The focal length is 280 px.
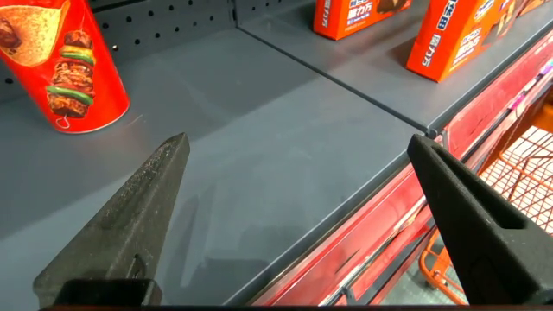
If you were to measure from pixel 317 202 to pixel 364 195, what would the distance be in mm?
36

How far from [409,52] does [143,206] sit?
337 millimetres

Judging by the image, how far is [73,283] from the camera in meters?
0.062

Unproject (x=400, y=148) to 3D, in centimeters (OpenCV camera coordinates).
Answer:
(9.9, -0.7, 22.8)

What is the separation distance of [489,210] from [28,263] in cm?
22.6

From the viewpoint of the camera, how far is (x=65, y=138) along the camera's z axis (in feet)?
0.760

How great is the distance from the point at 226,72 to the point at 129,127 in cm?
11.1

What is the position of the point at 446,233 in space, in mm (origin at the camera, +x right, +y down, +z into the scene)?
(56, 26, 94)

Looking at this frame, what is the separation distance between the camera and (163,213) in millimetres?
97

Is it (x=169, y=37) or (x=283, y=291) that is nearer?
(x=283, y=291)

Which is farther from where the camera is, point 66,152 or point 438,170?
point 66,152

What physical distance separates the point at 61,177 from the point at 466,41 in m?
0.367

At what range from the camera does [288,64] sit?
0.306 metres

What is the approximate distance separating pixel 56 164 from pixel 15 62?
7.4cm

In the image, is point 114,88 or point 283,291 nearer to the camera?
point 283,291

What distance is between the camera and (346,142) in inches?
9.08

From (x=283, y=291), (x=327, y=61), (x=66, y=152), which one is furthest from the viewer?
(x=327, y=61)

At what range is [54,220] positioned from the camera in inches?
7.14

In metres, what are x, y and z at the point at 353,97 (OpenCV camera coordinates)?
(0.073, -0.057, 0.271)

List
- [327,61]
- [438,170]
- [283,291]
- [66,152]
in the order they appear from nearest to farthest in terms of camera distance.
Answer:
[438,170]
[283,291]
[66,152]
[327,61]

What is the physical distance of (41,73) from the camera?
19.9 centimetres

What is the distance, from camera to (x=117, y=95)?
24.0cm

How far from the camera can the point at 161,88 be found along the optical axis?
27.8cm
